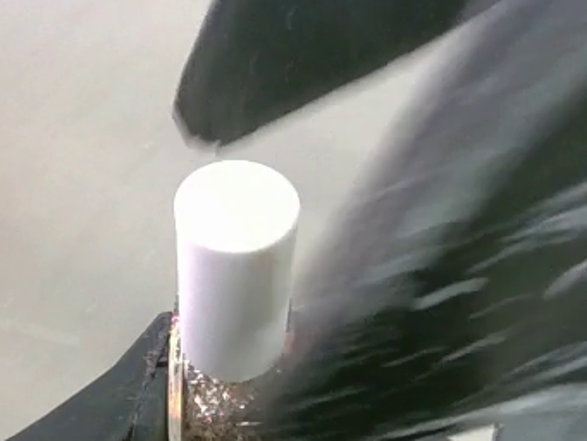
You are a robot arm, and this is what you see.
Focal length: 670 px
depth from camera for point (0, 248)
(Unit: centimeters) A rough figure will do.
43 centimeters

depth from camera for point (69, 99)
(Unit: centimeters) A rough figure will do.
52 centimeters

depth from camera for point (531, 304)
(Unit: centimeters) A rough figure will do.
6 centimeters

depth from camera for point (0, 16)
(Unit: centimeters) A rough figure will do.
56 centimeters

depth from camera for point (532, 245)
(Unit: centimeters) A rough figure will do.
6 centimeters

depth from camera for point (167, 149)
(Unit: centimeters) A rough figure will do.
52 centimeters

